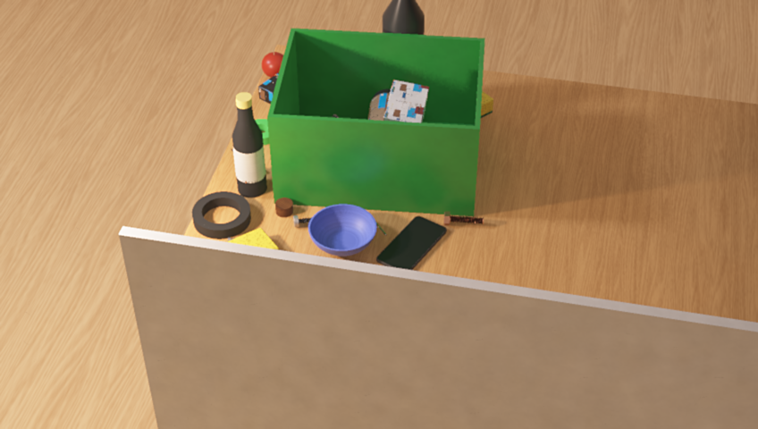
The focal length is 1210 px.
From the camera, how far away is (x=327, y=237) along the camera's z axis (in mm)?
2356

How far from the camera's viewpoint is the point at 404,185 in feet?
7.77

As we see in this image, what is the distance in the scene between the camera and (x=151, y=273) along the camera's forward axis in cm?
210.5

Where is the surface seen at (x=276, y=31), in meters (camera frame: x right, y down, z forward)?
(-0.338, -0.604, 4.014)

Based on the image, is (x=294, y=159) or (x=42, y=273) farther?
(x=42, y=273)

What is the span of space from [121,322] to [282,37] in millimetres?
1303

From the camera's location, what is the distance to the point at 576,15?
408.1 centimetres

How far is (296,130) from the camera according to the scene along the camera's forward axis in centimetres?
230.1

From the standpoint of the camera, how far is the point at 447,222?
2372 millimetres

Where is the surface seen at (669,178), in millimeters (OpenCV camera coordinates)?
(595, -74, 2490)

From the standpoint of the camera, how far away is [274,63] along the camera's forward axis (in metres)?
2.71

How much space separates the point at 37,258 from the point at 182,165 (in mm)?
511

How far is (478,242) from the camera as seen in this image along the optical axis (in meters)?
2.35

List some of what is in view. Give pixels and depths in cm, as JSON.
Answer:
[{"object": "bottle", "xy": [248, 150], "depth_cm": 236.5}, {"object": "cylinder", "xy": [283, 207], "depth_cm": 239.2}]

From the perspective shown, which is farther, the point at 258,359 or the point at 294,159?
the point at 294,159

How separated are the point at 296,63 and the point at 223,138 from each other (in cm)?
109.2

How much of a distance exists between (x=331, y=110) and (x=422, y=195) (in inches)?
14.34

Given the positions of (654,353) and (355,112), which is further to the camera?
(355,112)
